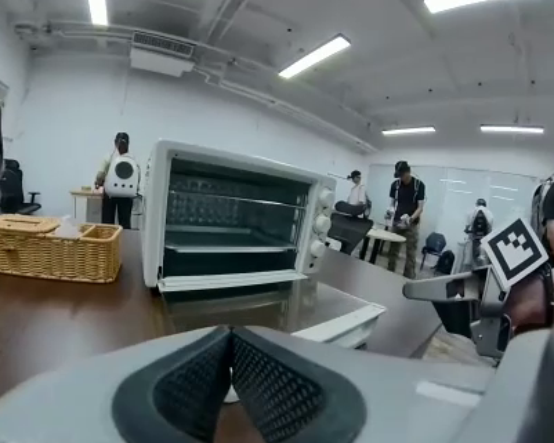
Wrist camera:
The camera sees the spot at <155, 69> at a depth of 2.67 m.
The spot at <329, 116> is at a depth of 5.07 m.
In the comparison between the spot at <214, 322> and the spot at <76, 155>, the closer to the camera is the spot at <214, 322>.
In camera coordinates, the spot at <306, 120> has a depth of 4.80 m.
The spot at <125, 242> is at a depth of 0.55 m.
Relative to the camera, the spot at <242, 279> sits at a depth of 0.41 m.
